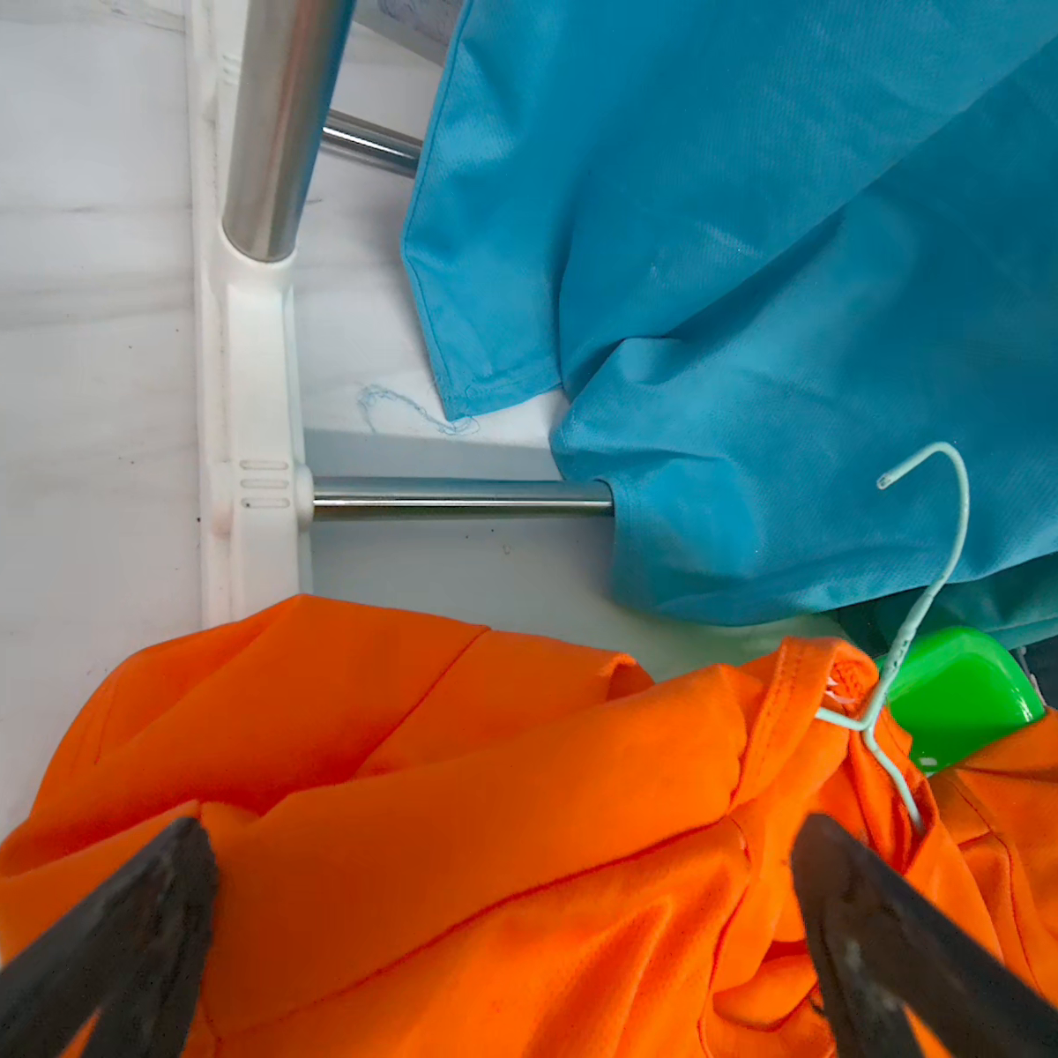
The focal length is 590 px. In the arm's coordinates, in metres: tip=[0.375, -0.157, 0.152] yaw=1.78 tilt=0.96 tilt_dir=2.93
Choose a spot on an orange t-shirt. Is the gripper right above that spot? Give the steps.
Orange t-shirt: pixel (447, 733)
Where the gripper would land: (450, 839)
Gap right in the image ≈ 0.008 m
Gap up in the image ≈ 0.019 m
Image right, in the arm's axes = (cos(yaw), sin(yaw)) = (cos(1.78), sin(1.78)) = (-0.208, 0.978)
Image up, in the arm's axes = (-sin(yaw), cos(yaw)) = (-0.978, -0.208)
Move = gap right * image right + gap up * image up = 0.008 * (-0.208, 0.978) + 0.019 * (-0.978, -0.208) = (-0.020, 0.004) m
New position = tip + move = (0.375, -0.157) + (-0.020, 0.004) = (0.355, -0.153) m
Distance to move = sqrt((-0.020)^2 + 0.004^2) = 0.02040 m
Lined up (within 0.02 m)? 0.02040 >= 0.02, so no
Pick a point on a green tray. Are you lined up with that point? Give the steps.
Green tray: pixel (951, 695)
Where the gripper would land: (450, 839)
Gap right in the image ≈ 0.305 m
Gap up in the image ≈ 0.042 m
Image right, in the arm's axes = (cos(yaw), sin(yaw)) = (cos(1.78), sin(1.78)) = (-0.208, 0.978)
Image up, in the arm's axes = (-sin(yaw), cos(yaw)) = (-0.978, -0.208)
Move = gap right * image right + gap up * image up = 0.305 * (-0.208, 0.978) + 0.042 * (-0.978, -0.208) = (-0.105, 0.290) m
New position = tip + move = (0.375, -0.157) + (-0.105, 0.290) = (0.270, 0.133) m
Distance to move = sqrt((-0.105)^2 + 0.290^2) = 0.308 m
Lined up (within 0.02 m)? 0.308 >= 0.02, so no
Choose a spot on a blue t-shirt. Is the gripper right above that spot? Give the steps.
Blue t-shirt: pixel (857, 274)
Where the gripper would land: (450, 839)
Gap right in the image ≈ 0.182 m
Gap up in the image ≈ 0.197 m
Image right, in the arm's axes = (cos(yaw), sin(yaw)) = (cos(1.78), sin(1.78)) = (-0.208, 0.978)
Image up, in the arm's axes = (-sin(yaw), cos(yaw)) = (-0.978, -0.208)
Move = gap right * image right + gap up * image up = 0.182 * (-0.208, 0.978) + 0.197 * (-0.978, -0.208) = (-0.231, 0.137) m
New position = tip + move = (0.375, -0.157) + (-0.231, 0.137) = (0.144, -0.020) m
Distance to move = sqrt((-0.231)^2 + 0.137^2) = 0.269 m
Lined up (within 0.02 m)? 0.269 >= 0.02, so no
